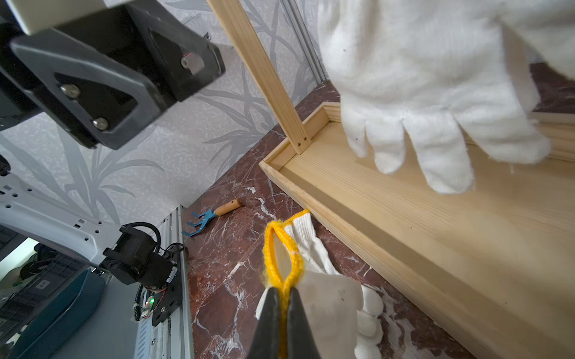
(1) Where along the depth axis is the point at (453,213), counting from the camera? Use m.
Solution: Maybe 0.25m.
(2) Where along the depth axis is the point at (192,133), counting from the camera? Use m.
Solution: Maybe 0.71m.
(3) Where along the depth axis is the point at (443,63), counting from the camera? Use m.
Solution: Maybe 0.12m.
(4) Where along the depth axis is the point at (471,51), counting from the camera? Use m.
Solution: Maybe 0.11m.
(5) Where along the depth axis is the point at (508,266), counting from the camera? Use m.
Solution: Maybe 0.20m.
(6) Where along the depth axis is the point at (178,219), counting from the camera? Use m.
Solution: Maybe 0.69m.
